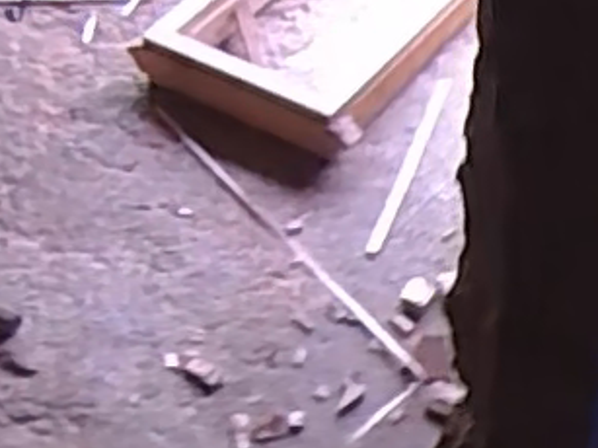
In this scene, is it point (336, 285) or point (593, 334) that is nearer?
point (593, 334)

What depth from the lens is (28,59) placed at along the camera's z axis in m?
2.37

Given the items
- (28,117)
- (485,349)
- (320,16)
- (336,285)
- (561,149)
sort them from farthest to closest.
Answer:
(320,16) → (28,117) → (336,285) → (485,349) → (561,149)

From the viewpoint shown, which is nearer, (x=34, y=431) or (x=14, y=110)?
(x=34, y=431)

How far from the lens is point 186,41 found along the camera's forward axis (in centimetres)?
226.6

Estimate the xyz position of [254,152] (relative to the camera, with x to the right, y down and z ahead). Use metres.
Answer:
(-0.083, -0.133, 2.147)

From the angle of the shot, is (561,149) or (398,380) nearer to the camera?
(561,149)

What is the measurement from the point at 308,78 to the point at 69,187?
1.685 ft

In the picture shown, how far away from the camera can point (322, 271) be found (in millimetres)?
1961

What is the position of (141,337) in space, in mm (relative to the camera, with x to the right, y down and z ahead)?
(-251, 182, 1860)

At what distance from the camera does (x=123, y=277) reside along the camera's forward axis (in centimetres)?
195.5

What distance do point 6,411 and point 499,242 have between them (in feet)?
4.97

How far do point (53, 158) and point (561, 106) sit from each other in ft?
6.22

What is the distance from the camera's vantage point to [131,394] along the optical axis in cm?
177.2

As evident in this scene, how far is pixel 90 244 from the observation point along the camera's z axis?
200.8cm

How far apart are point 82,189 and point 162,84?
0.921 feet

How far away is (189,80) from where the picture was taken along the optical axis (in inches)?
87.41

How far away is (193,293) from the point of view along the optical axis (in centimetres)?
192.0

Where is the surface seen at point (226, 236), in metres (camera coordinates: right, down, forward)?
(-0.124, 0.022, 2.010)

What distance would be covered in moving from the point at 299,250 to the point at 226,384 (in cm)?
31.2

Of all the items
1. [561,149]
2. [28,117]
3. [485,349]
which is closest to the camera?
[561,149]

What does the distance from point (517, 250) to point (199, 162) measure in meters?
1.80

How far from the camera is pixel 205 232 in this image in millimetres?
2011
